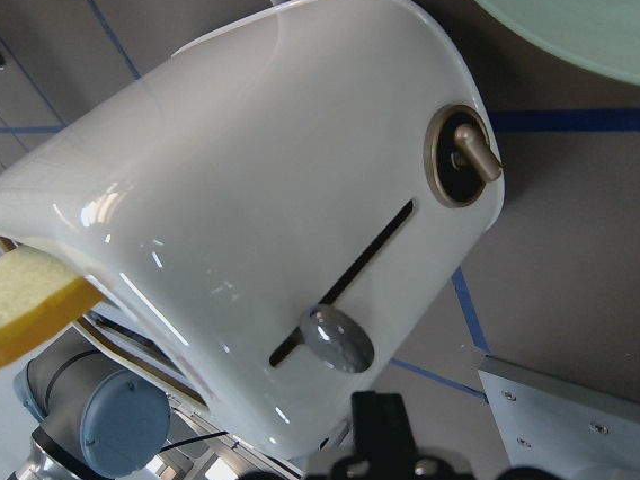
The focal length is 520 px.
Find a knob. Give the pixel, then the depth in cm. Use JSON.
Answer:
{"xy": [470, 157], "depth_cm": 18.8}

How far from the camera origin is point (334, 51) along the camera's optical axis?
0.183 meters

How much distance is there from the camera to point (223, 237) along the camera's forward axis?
0.148m

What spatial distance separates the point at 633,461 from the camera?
12.38 inches

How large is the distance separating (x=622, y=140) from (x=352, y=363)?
5.53 inches

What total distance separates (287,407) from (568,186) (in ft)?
0.508

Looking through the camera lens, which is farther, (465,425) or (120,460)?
(120,460)

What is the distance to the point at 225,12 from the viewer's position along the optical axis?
293 mm

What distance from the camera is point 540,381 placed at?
0.331m

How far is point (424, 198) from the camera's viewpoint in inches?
7.37

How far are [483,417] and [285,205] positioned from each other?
1.140 feet

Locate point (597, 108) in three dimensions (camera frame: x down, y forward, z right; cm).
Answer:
(-5.0, 19.3, 10.6)

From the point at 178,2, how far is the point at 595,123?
0.806 ft

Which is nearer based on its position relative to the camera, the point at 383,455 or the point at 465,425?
the point at 383,455

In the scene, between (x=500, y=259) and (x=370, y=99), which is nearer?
(x=370, y=99)

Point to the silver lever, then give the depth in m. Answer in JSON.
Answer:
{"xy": [336, 339], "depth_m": 0.140}

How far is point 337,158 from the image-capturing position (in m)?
0.167

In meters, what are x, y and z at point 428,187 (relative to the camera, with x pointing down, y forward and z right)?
(-0.019, 0.188, 0.040)

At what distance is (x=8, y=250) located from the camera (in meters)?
0.261
